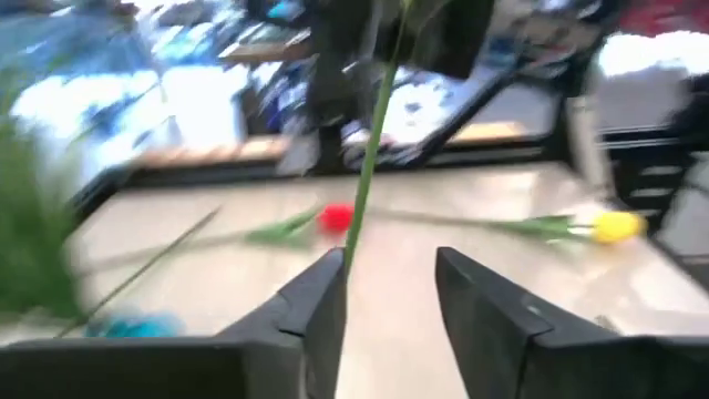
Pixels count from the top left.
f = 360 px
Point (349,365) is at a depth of 0.30 m.
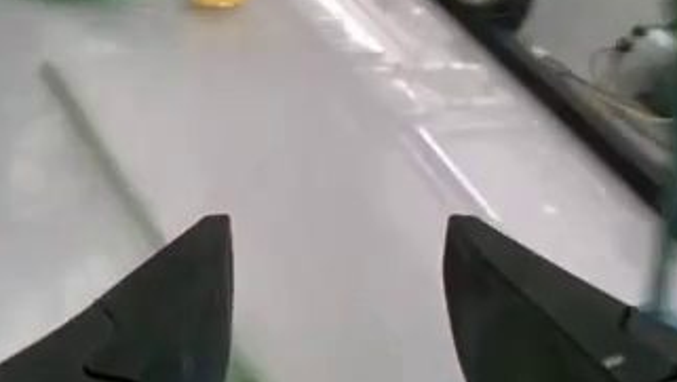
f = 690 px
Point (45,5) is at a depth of 0.41 m.
